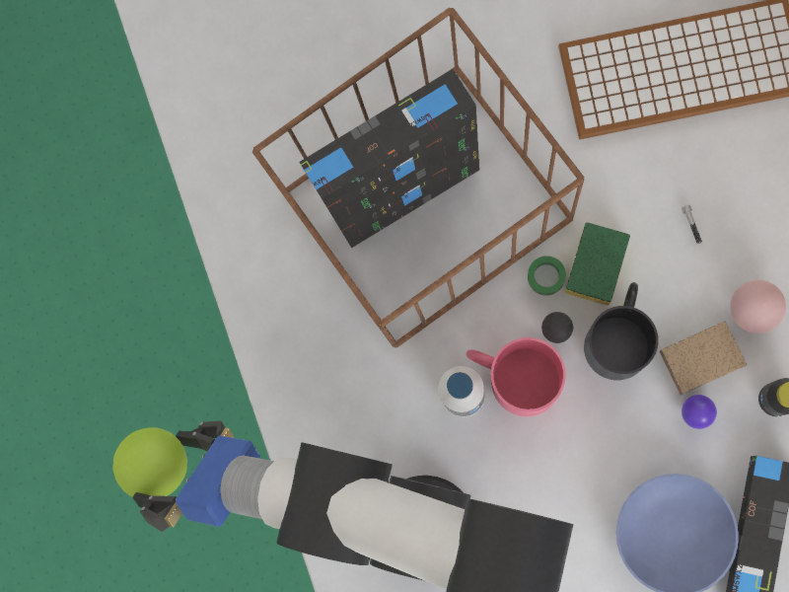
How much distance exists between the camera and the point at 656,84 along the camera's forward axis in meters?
1.639

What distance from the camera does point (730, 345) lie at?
157.7 cm

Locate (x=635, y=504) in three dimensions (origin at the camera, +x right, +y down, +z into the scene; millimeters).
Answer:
(298, 257, 1563)

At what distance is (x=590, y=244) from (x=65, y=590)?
134.9 centimetres

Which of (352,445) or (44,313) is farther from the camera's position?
(44,313)

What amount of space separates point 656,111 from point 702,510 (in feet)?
1.671

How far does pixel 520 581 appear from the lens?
1078 mm

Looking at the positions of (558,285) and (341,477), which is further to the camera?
(558,285)

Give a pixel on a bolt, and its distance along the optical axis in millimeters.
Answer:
[691,223], 1616 millimeters

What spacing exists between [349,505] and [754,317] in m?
0.603

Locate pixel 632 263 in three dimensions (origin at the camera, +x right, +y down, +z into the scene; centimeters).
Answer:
(30.5, -4.1, 162.4)

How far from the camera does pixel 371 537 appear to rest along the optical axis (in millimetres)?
1200

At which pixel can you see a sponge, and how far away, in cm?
[598,263], 159.1 cm

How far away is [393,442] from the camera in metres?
1.614

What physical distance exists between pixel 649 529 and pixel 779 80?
59.6 centimetres

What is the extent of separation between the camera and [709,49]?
1640 millimetres

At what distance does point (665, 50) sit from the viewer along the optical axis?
1645mm

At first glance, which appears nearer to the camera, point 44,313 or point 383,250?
point 383,250

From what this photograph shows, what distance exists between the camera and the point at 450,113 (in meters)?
1.375
